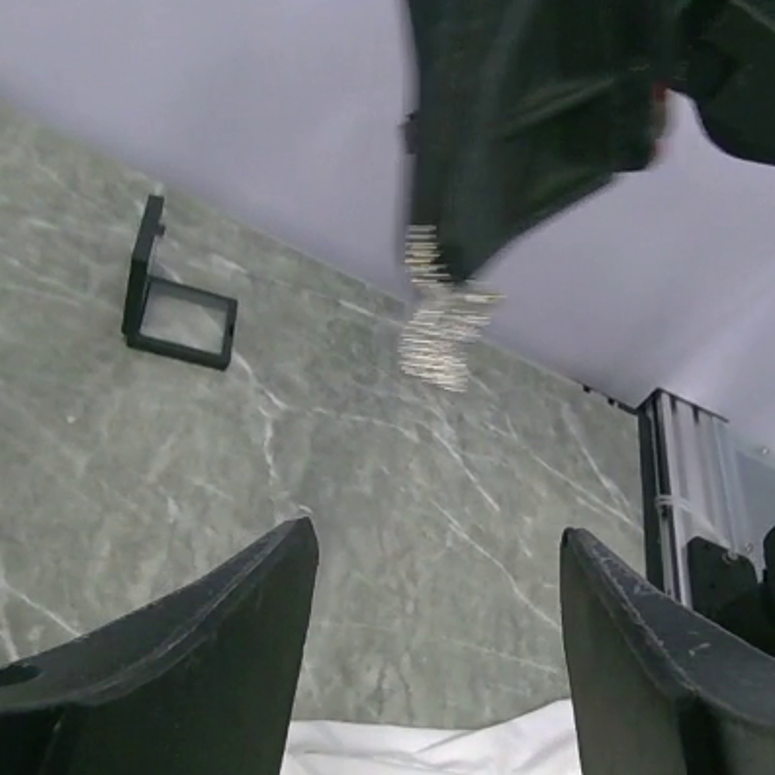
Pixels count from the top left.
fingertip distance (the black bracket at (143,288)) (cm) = 41.2
